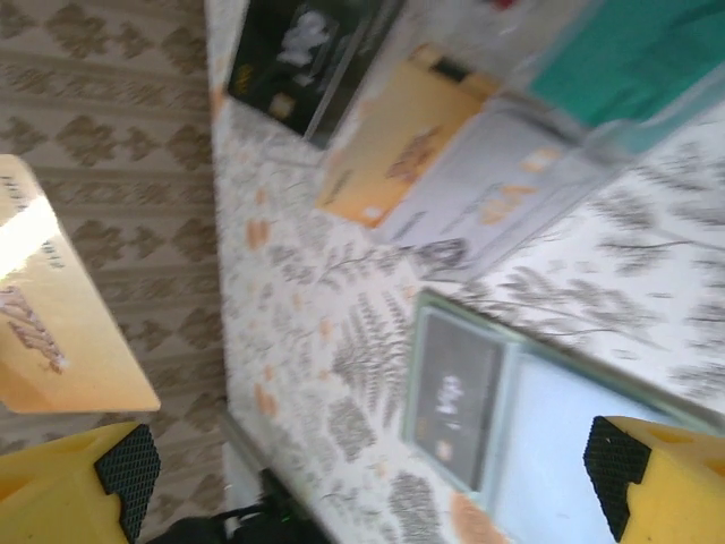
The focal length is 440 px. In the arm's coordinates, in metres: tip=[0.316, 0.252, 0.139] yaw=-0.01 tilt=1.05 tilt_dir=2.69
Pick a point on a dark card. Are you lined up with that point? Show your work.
Dark card: pixel (451, 397)
Going straight down, the gripper lands at: (659, 353)
Offset right in the image: about -0.102 m
Offset up in the image: about -0.043 m
Image right, in the arm's axes = (cos(yaw), sin(yaw)) = (cos(-0.01), sin(-0.01)) = (1.000, -0.010)
Image up, in the arm's axes = (-sin(yaw), cos(yaw)) = (0.010, 1.000)
Move = offset right * image right + offset up * image up = -0.102 * (1.000, -0.010) + (-0.043) * (0.010, 1.000) = (-0.102, -0.042) m
Goal = tip + move = (0.316, 0.252) + (-0.102, -0.042) = (0.214, 0.210) m
Length of the move = sqrt((-0.102)^2 + (-0.042)^2) = 0.110 m
Lined up (within 0.02 m)? 0.110 >= 0.02, so no
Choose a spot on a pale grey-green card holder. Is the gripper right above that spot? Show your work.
Pale grey-green card holder: pixel (566, 419)
Going straight down, the gripper lands at: (659, 353)
Offset right in the image: about -0.032 m
Offset up in the image: about -0.033 m
Image right, in the arm's axes = (cos(yaw), sin(yaw)) = (cos(-0.01), sin(-0.01)) = (1.000, -0.010)
Image up, in the arm's axes = (-sin(yaw), cos(yaw)) = (0.010, 1.000)
Move = offset right * image right + offset up * image up = -0.032 * (1.000, -0.010) + (-0.033) * (0.010, 1.000) = (-0.032, -0.033) m
Goal = tip + move = (0.316, 0.252) + (-0.032, -0.033) = (0.284, 0.219) m
Length of the move = sqrt((-0.032)^2 + (-0.033)^2) = 0.046 m
Lined up (within 0.02 m)? 0.046 >= 0.02, so no
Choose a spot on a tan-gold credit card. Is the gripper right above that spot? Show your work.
Tan-gold credit card: pixel (57, 317)
Going straight down, the gripper lands at: (659, 353)
Offset right in the image: about -0.069 m
Offset up in the image: about 0.023 m
Image right, in the arm's axes = (cos(yaw), sin(yaw)) = (cos(-0.01), sin(-0.01)) = (1.000, -0.010)
Image up, in the arm's axes = (-sin(yaw), cos(yaw)) = (0.010, 1.000)
Move = offset right * image right + offset up * image up = -0.069 * (1.000, -0.010) + 0.023 * (0.010, 1.000) = (-0.069, 0.024) m
Goal = tip + move = (0.316, 0.252) + (-0.069, 0.024) = (0.247, 0.276) m
Length of the move = sqrt((-0.069)^2 + 0.024^2) = 0.073 m
Lined up (within 0.02 m)? 0.073 >= 0.02, so no
